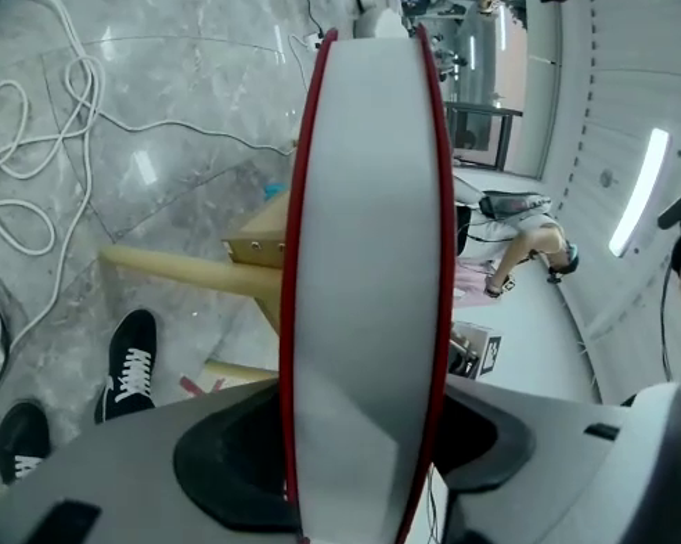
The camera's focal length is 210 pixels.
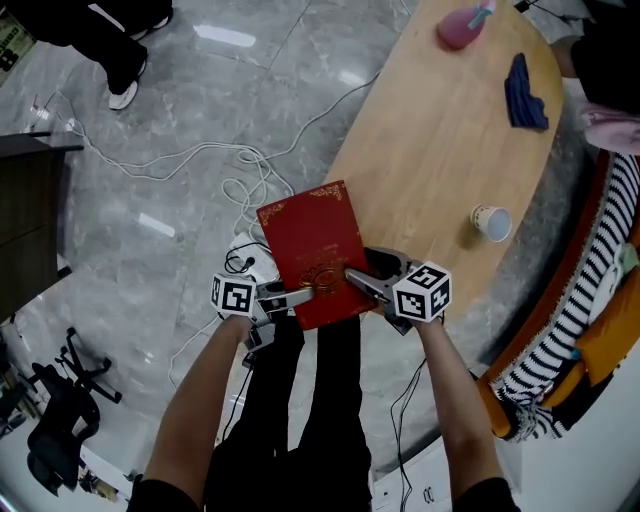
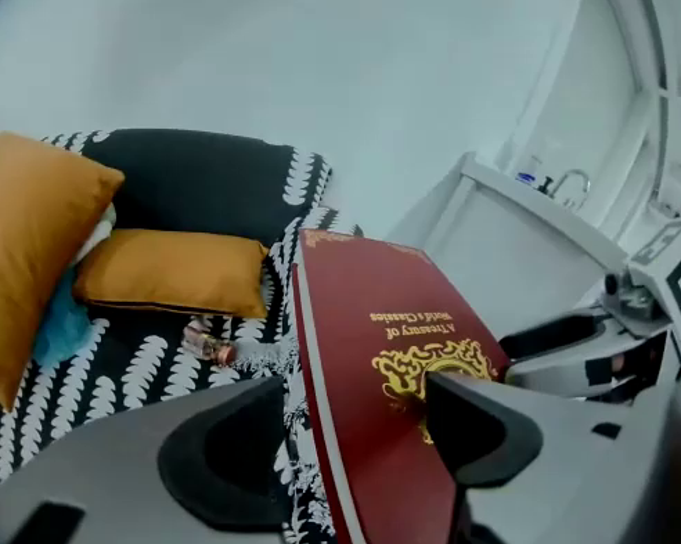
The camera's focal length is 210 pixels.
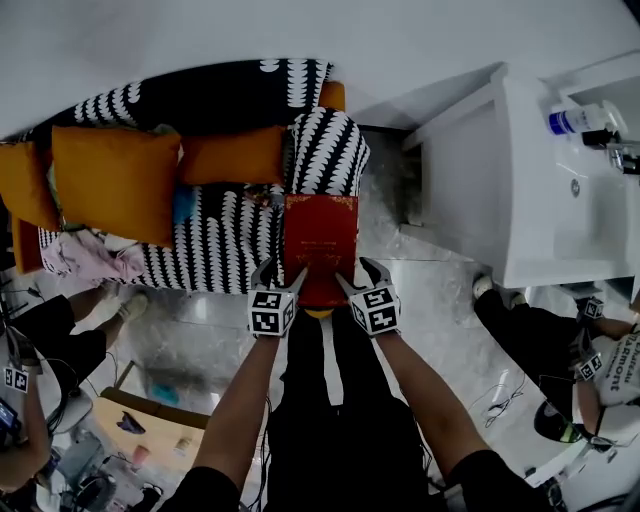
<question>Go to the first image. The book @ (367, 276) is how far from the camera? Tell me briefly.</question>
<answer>Maybe 6.9cm.</answer>
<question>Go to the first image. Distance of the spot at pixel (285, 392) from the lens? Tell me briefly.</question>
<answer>Close to 7.0cm.</answer>
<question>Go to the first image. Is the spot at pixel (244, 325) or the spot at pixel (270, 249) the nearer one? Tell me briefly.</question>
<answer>The spot at pixel (270, 249).</answer>
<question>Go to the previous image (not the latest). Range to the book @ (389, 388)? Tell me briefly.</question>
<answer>10.4cm from the camera.</answer>
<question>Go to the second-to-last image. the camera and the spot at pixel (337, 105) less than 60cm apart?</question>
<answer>Yes</answer>
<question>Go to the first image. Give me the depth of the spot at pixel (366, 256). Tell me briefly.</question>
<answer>Around 6.9cm.</answer>
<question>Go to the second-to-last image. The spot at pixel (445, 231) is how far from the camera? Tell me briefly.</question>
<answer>62.1cm, roughly.</answer>
